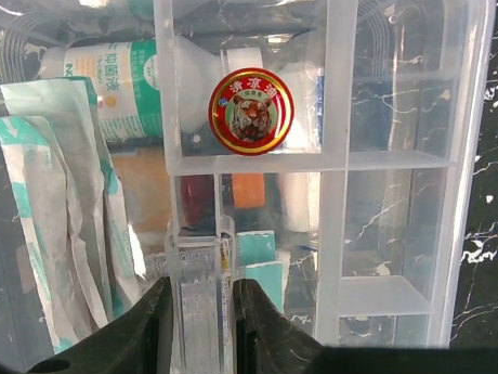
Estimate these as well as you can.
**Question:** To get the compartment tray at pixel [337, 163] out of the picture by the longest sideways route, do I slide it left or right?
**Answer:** left

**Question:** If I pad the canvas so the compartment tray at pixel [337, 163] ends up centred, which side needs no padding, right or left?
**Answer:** left

